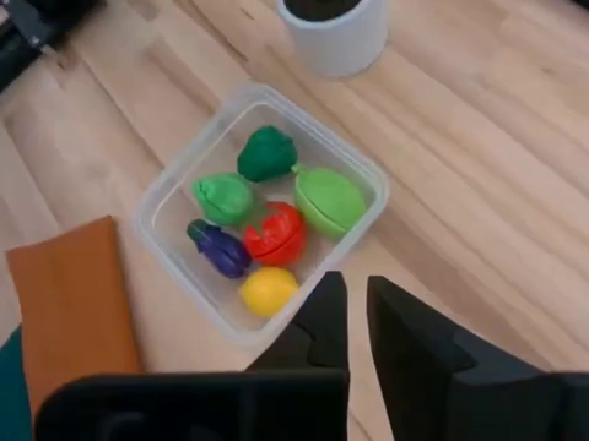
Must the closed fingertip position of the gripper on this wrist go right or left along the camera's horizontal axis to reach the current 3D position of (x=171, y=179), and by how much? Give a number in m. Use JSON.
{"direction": "left", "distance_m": 0.124}

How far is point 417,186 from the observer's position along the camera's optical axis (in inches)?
13.69

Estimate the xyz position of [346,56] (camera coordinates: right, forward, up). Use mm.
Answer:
(49, 372, 153)

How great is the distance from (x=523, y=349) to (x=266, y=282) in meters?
0.200

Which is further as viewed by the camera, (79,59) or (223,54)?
(79,59)

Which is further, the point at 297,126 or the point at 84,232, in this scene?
the point at 84,232

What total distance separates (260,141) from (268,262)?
107 mm

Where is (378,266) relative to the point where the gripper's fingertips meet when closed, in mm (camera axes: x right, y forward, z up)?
(56, 230, -20)

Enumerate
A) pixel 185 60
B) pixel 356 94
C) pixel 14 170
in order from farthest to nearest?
pixel 14 170 → pixel 185 60 → pixel 356 94

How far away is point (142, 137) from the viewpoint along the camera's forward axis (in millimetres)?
462

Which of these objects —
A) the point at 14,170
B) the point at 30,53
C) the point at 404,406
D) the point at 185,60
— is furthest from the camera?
the point at 30,53

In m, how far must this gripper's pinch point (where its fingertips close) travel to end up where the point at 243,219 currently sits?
0.247

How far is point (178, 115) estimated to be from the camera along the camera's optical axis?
45.5 centimetres

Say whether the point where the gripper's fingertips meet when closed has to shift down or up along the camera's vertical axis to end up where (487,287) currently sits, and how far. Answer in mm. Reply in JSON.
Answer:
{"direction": "down", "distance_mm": 33}

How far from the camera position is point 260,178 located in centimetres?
36.2

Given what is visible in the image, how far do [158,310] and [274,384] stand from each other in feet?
1.269

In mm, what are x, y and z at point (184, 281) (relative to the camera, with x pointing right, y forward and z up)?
(-86, 318, -48)

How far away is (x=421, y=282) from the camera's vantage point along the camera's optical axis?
1.063 feet

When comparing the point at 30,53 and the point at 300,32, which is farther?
the point at 30,53

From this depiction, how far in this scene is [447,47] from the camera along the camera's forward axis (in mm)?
376

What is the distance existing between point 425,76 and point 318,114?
108mm

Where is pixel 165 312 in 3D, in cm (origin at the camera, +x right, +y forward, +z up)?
(-12.5, 39.0, -9.0)

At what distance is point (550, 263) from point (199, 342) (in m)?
0.306

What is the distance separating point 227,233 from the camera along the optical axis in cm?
36.1

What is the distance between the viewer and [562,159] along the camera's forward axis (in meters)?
0.316

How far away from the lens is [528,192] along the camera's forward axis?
1.040ft

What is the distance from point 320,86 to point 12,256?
0.368 m
